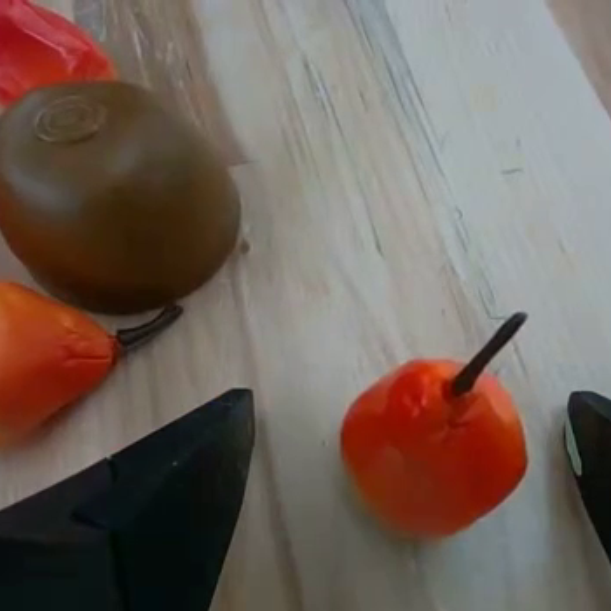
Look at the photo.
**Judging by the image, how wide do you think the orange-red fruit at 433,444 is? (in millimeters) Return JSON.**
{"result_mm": 29}

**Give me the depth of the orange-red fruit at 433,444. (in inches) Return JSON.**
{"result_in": 3.3}

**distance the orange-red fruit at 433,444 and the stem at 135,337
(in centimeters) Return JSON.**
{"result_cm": 7.1}

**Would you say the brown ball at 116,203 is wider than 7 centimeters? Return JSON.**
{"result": false}

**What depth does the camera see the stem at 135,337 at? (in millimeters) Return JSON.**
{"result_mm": 121}

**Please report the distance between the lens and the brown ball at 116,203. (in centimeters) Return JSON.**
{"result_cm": 10.7}

